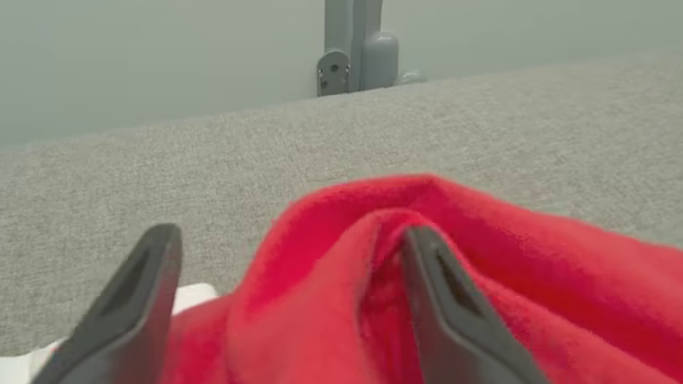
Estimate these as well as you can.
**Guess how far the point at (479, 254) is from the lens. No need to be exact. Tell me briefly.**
The point at (479, 254) is at a depth of 12 centimetres.

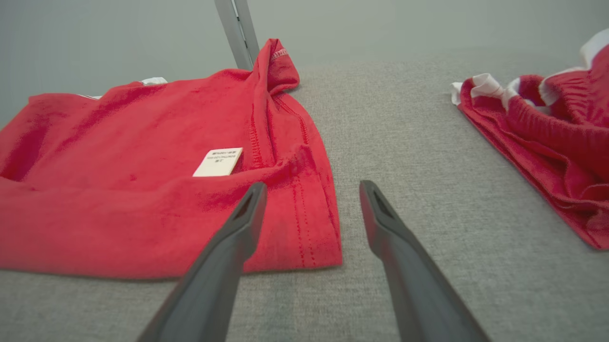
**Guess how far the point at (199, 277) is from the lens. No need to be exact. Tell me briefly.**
The point at (199, 277) is at a depth of 6 centimetres.

